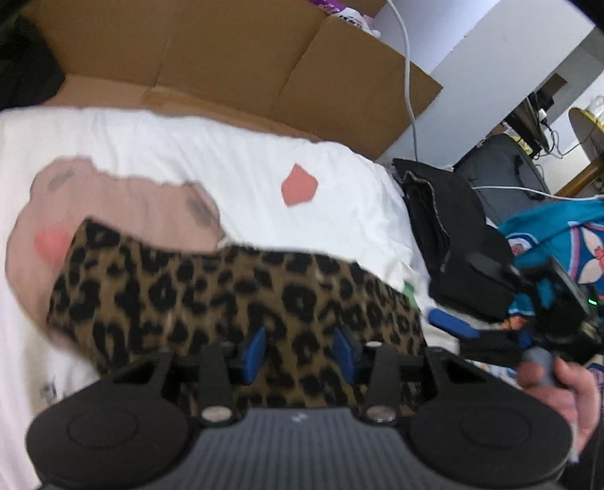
Prompt: Give the depth of the white bedspread at pixel (189,151) relative to the camera. Round it. Use a full sentence.
Response: In camera coordinates, the white bedspread at pixel (189,151) has a depth of 28 cm.

Prompt: What's the camera's distance to the spot at (287,125)? Round it. Use a full sentence.
Response: The z-distance from the camera to the spot at (287,125) is 44 cm.

Prompt: Checking: how far is the white bedspread at pixel (189,151) from the spot at (457,284)? Round it. Use a full sentence.
Response: The estimated distance from the spot at (457,284) to the white bedspread at pixel (189,151) is 38 cm.

Prompt: Length of the straight line joining the spot at (139,144) and the spot at (355,248)? Round it. Use a full sentence.
Response: The spot at (139,144) and the spot at (355,248) are 28 cm apart.

Prompt: Can you tell if the spot at (355,248) is more than 70 cm away from the camera? Reply YES or NO.
Response: NO.

Prompt: whether the spot at (139,144) is farther from the viewer than the spot at (390,167)
Reply YES or NO.
Response: NO.

Prompt: Compute the depth of the spot at (482,96) in camera coordinates. Round it. Use a full sentence.
Response: The z-distance from the camera to the spot at (482,96) is 39 cm.

